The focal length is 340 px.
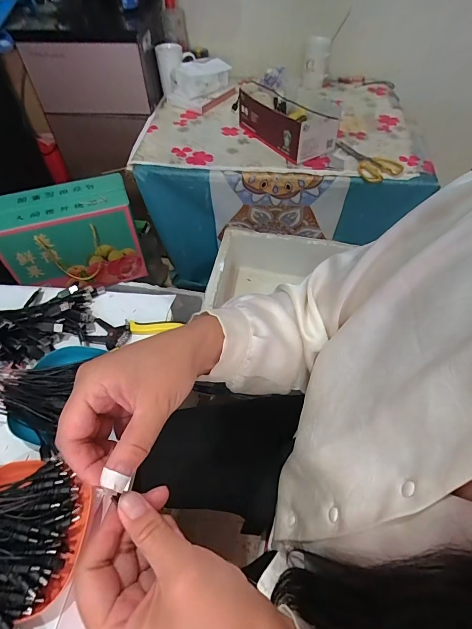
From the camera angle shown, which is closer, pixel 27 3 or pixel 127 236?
pixel 127 236

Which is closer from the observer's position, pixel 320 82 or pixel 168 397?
pixel 168 397

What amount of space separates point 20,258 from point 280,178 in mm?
650

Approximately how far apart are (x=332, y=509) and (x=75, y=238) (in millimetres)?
802

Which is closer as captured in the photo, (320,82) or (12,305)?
(12,305)

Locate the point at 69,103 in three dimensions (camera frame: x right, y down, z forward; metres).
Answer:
(-0.441, -0.558, 0.902)

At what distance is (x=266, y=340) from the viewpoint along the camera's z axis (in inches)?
12.75

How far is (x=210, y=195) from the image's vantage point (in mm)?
844

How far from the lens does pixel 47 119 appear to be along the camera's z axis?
95.8 centimetres

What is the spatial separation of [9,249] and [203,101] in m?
0.653

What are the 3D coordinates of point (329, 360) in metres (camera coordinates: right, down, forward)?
(0.093, 0.046, 0.337)

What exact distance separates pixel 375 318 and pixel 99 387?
0.220 meters

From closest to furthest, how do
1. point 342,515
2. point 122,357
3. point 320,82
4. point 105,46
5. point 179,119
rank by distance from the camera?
point 122,357
point 342,515
point 105,46
point 179,119
point 320,82

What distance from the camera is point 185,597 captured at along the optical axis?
7.26 inches

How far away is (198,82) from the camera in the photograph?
95.5cm

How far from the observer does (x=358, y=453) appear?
0.891 ft

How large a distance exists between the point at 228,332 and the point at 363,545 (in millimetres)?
185

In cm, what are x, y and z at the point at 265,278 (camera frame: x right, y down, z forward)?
(8.8, -10.9, 103.3)

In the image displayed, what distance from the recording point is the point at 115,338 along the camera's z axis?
1.715 ft

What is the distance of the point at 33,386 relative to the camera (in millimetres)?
437

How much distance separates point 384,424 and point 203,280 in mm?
842

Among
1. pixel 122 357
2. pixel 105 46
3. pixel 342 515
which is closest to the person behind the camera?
pixel 122 357

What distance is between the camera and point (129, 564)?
212mm
